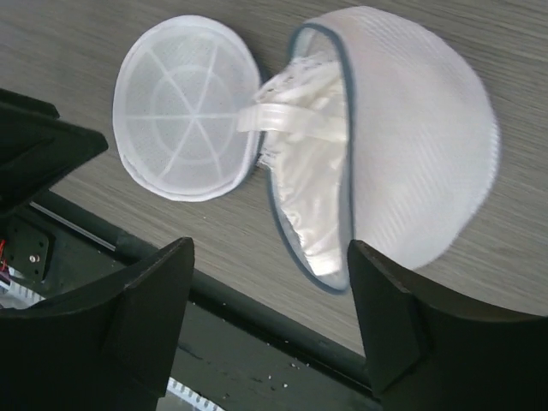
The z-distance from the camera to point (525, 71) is 24.1 cm.
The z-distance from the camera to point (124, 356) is 8.0 cm.
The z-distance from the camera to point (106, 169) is 36.0 cm.
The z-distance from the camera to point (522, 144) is 25.0 cm.
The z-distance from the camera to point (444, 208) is 22.6 cm.
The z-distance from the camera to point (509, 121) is 25.0 cm.
